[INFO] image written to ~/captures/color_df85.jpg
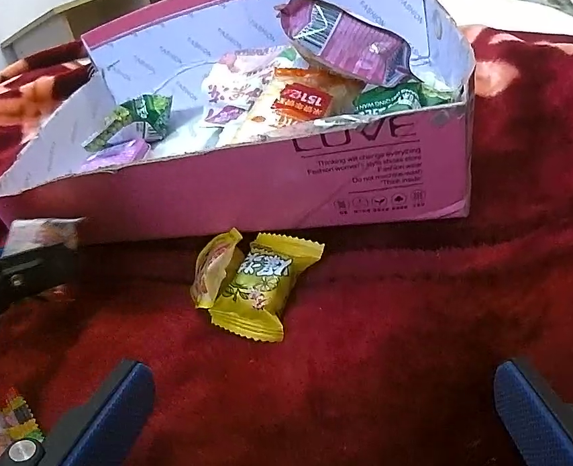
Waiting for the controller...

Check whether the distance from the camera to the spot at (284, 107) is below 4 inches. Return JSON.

{"estimate": false}

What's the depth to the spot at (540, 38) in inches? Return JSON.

{"estimate_in": 10.6}

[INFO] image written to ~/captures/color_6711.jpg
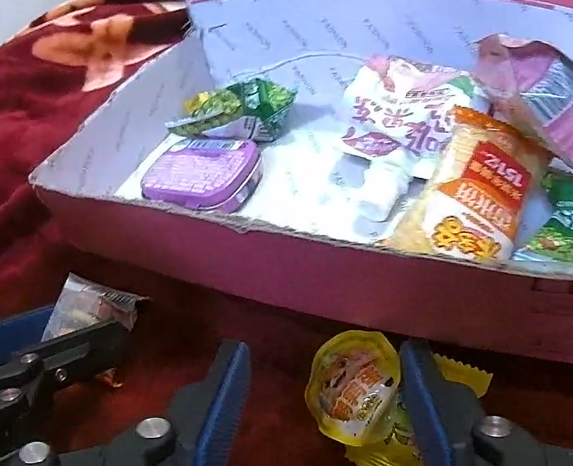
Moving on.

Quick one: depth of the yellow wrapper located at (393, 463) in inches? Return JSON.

{"estimate_in": 4.0}

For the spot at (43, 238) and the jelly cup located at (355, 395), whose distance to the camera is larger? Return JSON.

{"estimate": "spot at (43, 238)"}

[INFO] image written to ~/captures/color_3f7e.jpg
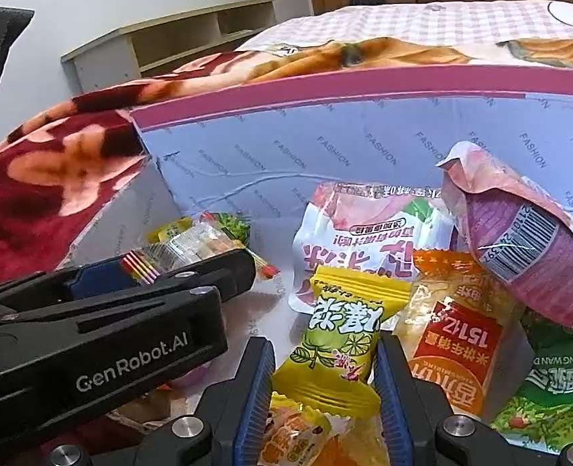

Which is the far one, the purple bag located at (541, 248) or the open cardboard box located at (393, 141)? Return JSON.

{"estimate": "open cardboard box"}

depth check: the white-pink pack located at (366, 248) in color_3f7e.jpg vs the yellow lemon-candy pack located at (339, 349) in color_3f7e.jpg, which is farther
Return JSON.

{"estimate": "white-pink pack"}

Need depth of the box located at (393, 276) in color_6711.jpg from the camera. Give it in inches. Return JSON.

{"estimate_in": 4.3}

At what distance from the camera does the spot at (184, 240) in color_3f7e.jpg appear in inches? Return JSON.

{"estimate_in": 8.3}

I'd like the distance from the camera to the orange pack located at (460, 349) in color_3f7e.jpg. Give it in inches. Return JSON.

{"estimate_in": 4.7}

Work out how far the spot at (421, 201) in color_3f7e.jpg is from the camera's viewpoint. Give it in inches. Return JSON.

{"estimate_in": 7.0}

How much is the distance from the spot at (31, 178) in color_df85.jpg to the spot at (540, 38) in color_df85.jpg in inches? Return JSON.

{"estimate_in": 16.1}

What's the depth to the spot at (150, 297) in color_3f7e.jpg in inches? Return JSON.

{"estimate_in": 4.7}

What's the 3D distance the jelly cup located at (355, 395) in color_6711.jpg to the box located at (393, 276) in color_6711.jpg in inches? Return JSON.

{"estimate_in": 1.4}

